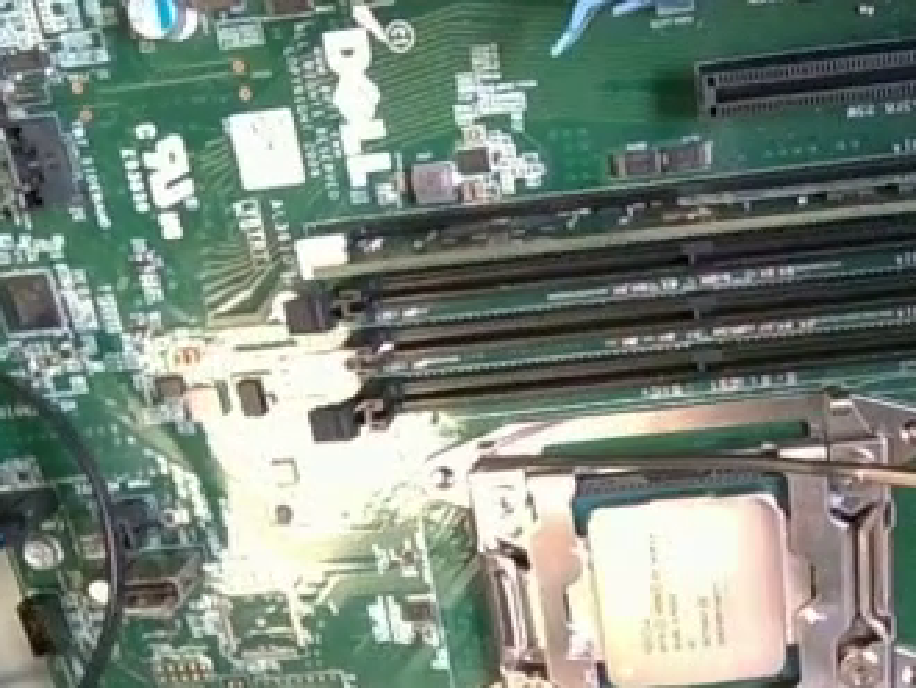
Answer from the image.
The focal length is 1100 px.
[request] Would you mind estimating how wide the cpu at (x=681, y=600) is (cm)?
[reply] 3.9cm
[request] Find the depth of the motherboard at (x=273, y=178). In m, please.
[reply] 0.202m
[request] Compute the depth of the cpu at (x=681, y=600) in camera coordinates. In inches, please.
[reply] 8.9in
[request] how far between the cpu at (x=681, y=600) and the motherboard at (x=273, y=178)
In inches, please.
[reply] 4.5in
